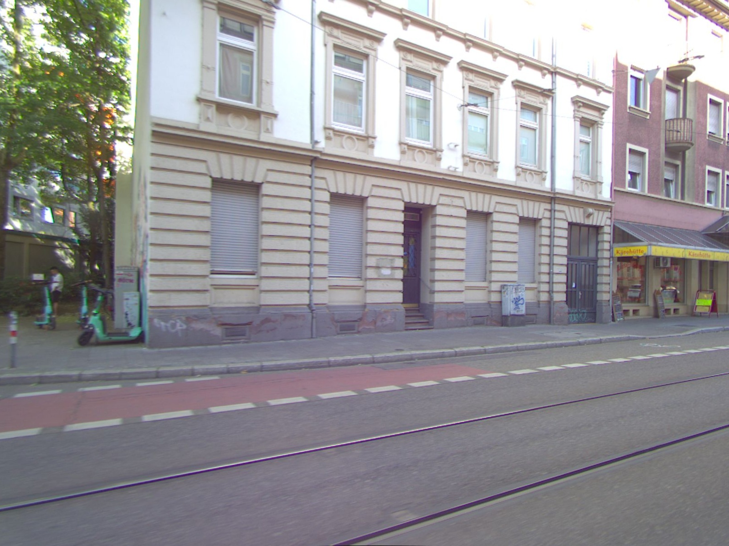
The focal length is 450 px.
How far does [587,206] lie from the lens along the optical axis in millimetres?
16023

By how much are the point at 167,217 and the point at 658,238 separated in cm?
1664

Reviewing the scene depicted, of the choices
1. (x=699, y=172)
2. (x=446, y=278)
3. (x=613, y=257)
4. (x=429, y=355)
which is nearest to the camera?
(x=429, y=355)

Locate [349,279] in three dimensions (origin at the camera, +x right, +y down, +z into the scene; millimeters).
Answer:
(-385, 159, 11847)

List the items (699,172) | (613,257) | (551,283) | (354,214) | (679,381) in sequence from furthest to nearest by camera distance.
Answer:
1. (699,172)
2. (613,257)
3. (551,283)
4. (354,214)
5. (679,381)

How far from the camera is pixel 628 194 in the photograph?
1777 centimetres

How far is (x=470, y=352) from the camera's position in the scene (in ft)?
31.8

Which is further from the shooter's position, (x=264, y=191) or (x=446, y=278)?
(x=446, y=278)

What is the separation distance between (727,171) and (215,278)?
24.8m

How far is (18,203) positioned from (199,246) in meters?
26.1

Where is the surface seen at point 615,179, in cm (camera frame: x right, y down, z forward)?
(986, -356, 1739)

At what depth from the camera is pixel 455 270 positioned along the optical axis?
13445mm

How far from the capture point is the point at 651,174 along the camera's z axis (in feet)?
60.9

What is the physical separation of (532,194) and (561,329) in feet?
15.1

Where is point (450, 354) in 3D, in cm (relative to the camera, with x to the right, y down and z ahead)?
(185, 169, 960)

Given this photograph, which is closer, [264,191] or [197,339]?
[197,339]

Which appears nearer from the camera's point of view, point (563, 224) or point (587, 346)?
point (587, 346)

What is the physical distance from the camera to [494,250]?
1419 cm

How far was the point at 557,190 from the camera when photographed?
15.3 metres

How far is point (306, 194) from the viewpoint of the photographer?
10956 mm

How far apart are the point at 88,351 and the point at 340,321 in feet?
17.9

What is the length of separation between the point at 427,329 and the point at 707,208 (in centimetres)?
1743

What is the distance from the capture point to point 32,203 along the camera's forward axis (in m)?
29.7
